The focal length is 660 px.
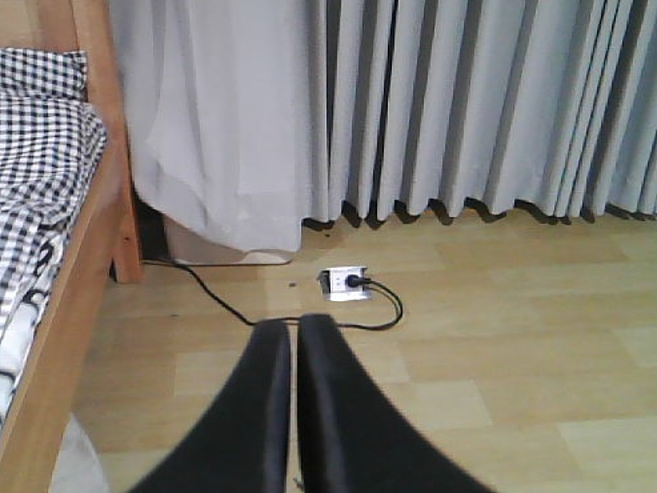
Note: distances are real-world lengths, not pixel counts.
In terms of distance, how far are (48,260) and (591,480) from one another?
3.243 feet

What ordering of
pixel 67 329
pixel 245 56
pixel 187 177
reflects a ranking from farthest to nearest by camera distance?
pixel 187 177
pixel 245 56
pixel 67 329

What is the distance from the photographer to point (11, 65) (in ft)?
3.902

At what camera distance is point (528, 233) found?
6.250ft

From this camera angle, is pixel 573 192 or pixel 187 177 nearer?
pixel 187 177

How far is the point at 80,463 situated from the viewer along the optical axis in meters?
1.105

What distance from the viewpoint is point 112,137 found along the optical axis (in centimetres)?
135.1

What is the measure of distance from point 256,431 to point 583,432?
1.377 meters

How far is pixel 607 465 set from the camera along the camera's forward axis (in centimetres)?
126.1

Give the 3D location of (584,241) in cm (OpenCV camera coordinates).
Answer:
(70.4, -1.6, 188.1)

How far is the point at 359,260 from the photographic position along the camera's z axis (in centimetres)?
176.2

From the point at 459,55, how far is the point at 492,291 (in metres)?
0.603

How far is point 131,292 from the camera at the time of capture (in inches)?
61.65

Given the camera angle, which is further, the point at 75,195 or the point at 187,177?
the point at 187,177

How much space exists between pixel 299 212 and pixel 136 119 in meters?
0.433

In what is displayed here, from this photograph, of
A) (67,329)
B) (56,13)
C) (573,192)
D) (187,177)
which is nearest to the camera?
(67,329)

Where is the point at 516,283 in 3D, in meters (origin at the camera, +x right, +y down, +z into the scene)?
(0.472, 0.090, 1.710)

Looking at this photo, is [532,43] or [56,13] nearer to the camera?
[56,13]

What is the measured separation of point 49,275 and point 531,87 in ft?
4.258

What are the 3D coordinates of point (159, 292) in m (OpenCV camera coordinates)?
(-0.404, 0.110, 1.575)

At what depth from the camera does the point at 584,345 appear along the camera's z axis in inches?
60.19

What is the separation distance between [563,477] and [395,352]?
1.318ft

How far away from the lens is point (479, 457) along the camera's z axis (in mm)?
1261
